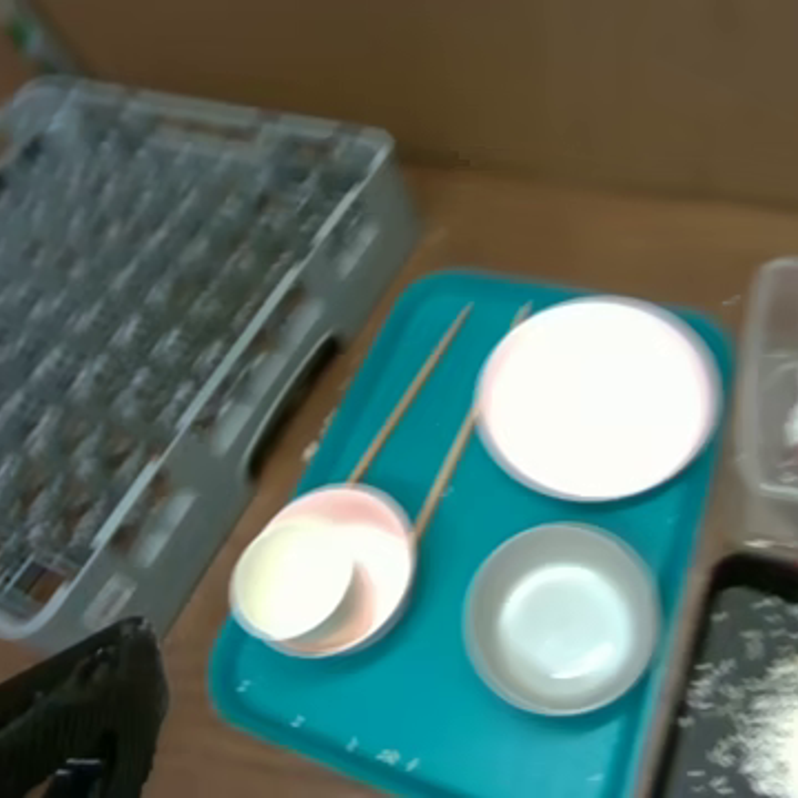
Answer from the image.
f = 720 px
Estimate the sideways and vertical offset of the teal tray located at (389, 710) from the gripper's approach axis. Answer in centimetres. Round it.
8 left, 32 down
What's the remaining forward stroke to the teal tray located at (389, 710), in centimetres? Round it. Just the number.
28
